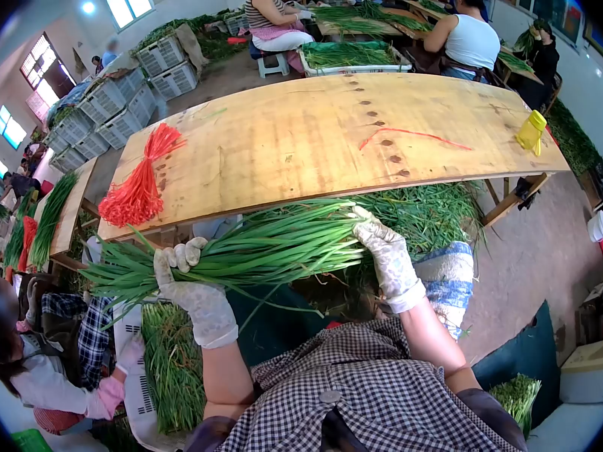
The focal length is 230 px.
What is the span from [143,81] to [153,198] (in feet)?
8.011

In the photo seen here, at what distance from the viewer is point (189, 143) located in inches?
23.06

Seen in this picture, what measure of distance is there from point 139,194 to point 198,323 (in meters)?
0.410

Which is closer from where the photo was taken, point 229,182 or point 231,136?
point 229,182

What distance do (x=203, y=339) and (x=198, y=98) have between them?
2.487m

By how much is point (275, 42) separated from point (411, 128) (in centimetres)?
167.6

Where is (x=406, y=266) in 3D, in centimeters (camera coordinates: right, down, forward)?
(14.7, 5.6, 29.9)

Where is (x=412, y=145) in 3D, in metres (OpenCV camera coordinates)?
(0.259, -0.189, 0.476)

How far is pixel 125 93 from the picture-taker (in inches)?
59.61

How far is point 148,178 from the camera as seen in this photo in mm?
536

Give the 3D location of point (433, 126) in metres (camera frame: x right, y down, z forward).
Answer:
(0.350, -0.269, 0.506)

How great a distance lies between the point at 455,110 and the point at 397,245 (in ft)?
1.796

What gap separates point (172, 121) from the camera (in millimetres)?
671

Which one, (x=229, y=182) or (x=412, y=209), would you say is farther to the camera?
(x=412, y=209)

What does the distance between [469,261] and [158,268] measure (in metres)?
0.647

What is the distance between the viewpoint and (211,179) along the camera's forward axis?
508mm

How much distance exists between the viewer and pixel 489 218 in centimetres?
91.7

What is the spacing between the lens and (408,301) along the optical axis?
0.946ft

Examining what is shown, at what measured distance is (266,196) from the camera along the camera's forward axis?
1.534 ft

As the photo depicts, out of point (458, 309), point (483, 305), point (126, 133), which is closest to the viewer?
point (458, 309)

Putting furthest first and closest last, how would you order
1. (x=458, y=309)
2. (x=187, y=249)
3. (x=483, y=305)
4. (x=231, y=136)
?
(x=483, y=305), (x=231, y=136), (x=458, y=309), (x=187, y=249)

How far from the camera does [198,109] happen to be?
0.664 meters
